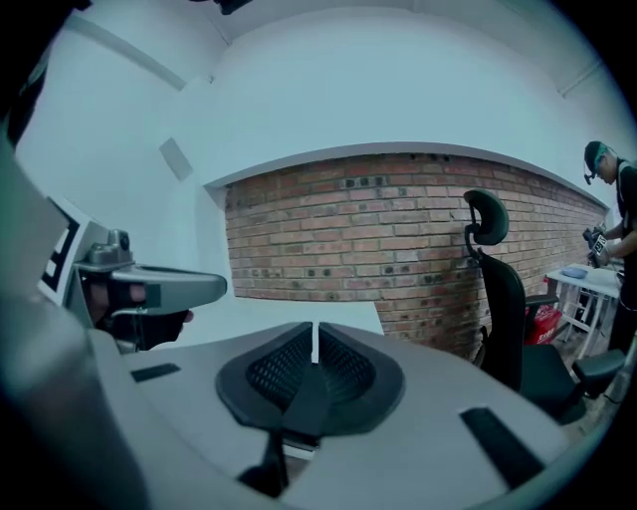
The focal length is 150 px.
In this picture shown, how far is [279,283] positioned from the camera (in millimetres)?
768

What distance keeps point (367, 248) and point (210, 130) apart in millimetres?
1085

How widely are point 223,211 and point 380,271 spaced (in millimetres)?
930

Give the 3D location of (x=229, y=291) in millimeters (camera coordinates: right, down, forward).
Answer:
(-539, 259, 819)

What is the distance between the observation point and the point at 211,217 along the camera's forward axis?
730 millimetres

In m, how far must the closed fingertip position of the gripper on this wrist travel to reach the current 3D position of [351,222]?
0.613

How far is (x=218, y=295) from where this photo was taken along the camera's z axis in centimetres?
12.1

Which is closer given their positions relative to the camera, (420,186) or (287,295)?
(420,186)

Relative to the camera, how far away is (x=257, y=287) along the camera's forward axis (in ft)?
2.623

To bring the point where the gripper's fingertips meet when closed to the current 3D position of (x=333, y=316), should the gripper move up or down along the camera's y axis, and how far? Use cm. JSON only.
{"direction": "down", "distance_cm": 22.2}

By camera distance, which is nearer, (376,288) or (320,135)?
(320,135)

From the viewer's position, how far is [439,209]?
0.581 metres

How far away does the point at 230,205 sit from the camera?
805mm

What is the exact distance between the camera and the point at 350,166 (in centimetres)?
65.2

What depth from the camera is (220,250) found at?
0.778 m

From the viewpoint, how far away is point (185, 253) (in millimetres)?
640

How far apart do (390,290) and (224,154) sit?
1.055 meters

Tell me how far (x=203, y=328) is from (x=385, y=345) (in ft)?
2.307

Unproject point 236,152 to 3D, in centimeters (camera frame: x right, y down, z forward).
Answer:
(-39.6, -46.3, 60.4)

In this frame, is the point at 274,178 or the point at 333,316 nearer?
the point at 333,316

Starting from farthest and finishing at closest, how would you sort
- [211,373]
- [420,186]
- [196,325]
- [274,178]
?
[274,178] > [420,186] > [196,325] > [211,373]

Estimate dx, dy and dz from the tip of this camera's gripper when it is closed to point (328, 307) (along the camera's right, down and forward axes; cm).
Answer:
(5.5, 21.6, 55.7)

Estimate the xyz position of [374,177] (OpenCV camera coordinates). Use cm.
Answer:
(26.0, -32.7, 63.4)

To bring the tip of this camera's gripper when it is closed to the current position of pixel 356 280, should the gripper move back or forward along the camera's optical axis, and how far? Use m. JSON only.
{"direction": "forward", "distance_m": 0.578}

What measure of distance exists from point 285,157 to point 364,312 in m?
0.727

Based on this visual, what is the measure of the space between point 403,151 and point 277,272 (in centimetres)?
83.7

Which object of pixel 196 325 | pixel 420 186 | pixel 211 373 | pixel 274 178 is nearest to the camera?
pixel 211 373
